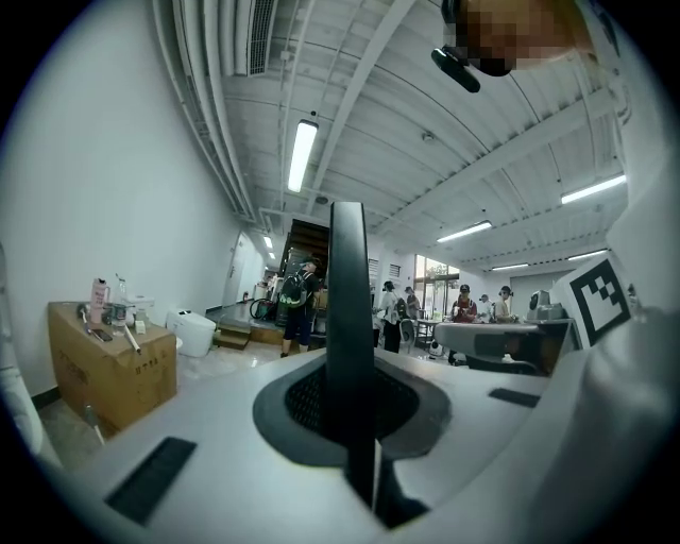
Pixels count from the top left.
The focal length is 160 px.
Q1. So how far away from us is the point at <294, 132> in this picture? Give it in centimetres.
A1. 151.2 cm or so.

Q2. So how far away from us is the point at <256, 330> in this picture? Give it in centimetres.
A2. 262.7 cm or so.

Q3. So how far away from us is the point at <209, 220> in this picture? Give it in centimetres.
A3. 214.0 cm or so.

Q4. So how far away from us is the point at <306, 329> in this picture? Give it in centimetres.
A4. 217.7 cm or so.

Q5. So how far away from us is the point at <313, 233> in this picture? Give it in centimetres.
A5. 389.1 cm or so.

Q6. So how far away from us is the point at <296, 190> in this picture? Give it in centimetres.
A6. 216.9 cm or so.

